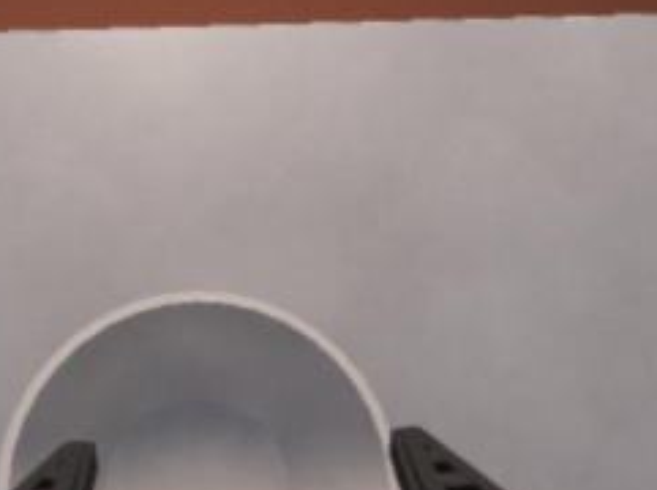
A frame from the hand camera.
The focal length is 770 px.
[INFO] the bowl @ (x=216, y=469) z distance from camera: 227 mm
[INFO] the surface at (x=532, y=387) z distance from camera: 262 mm
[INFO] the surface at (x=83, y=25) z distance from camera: 1306 mm
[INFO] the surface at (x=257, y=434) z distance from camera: 233 mm
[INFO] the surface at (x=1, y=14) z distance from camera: 1284 mm
